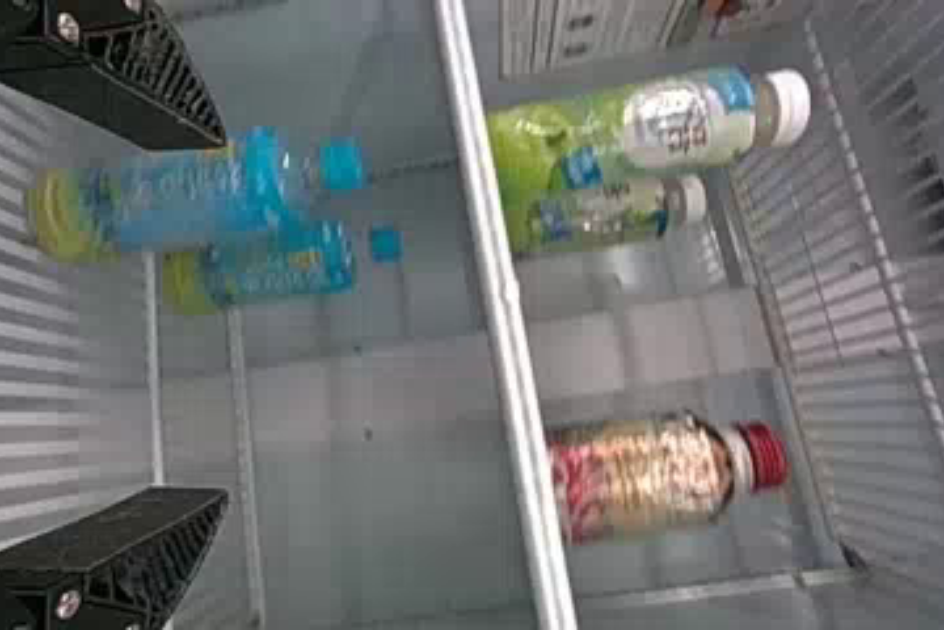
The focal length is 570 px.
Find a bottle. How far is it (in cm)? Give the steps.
Pixel: (163, 203)
Edges: (34, 228), (360, 161)
Size in pixels = sqrt((360 - 34)**2 + (228 - 161)**2) = 333 px
Physical size ~ 20.7 cm
Depth = focal length * physical size / size in pixels = 570 * 20.7 / 333 = 35.4 cm
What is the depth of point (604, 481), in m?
0.30
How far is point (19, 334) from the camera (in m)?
0.34
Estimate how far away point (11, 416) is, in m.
0.32
